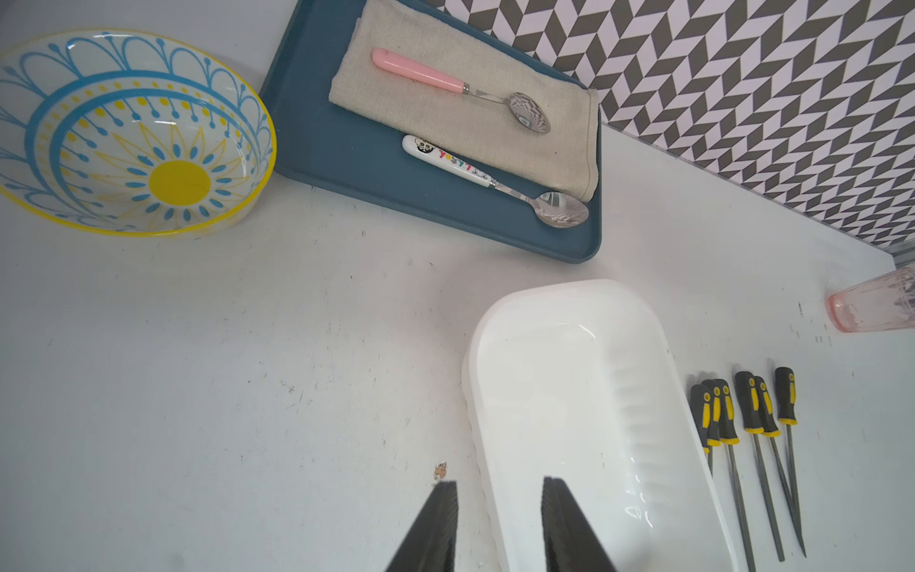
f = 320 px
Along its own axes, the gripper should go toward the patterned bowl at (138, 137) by 0.239 m to the left and 0.083 m up.
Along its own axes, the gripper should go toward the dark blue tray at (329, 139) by 0.131 m to the left and 0.080 m up.
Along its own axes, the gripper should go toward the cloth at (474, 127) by 0.001 m to the left and 0.089 m up.
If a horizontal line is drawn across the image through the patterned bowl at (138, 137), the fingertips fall below it.
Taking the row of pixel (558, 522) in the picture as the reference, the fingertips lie above it.
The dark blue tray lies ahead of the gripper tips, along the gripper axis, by 0.251 m.
